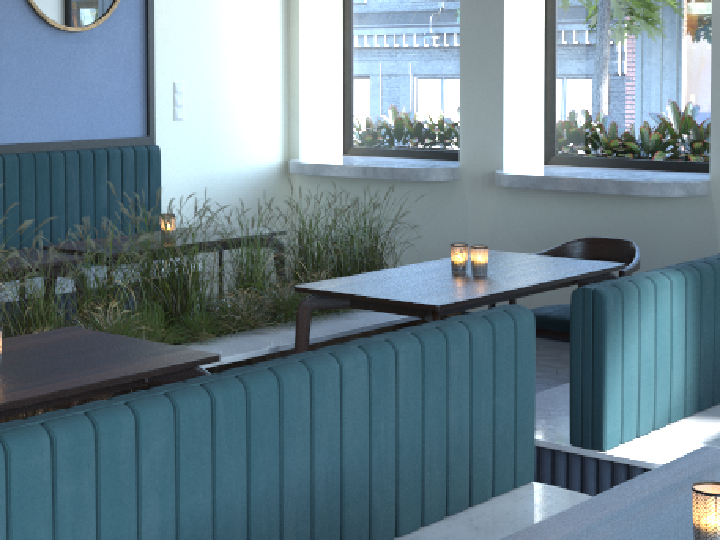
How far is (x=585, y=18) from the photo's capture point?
28.6 feet

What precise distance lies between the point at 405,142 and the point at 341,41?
0.88 metres

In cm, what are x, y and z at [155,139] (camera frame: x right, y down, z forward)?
(-127, -81, 859)

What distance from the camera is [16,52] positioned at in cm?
770

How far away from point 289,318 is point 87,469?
140 inches

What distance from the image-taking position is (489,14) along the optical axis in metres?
8.54

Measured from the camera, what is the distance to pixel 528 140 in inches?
347

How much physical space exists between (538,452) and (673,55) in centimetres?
440

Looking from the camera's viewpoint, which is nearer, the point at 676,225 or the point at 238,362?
the point at 238,362

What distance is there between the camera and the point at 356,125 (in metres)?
9.88

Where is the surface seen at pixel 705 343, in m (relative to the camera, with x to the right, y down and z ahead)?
(1.16, 0.24, 4.92)

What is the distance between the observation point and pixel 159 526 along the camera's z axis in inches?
114

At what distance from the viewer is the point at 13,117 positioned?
773 centimetres

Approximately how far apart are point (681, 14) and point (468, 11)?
1.25 metres

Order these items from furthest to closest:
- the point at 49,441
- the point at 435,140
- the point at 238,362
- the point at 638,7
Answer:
the point at 435,140 > the point at 638,7 > the point at 238,362 > the point at 49,441

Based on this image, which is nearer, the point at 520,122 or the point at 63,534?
the point at 63,534

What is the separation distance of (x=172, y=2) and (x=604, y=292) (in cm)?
498

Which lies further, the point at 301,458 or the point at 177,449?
the point at 301,458

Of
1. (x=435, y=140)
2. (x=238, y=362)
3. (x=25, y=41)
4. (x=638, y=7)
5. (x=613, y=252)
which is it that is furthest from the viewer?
(x=435, y=140)

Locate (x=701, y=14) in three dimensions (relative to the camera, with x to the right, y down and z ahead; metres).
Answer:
(1.98, -1.49, 8.25)

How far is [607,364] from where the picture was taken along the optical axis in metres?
4.39

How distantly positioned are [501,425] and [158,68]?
17.1ft

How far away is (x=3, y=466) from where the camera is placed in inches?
101
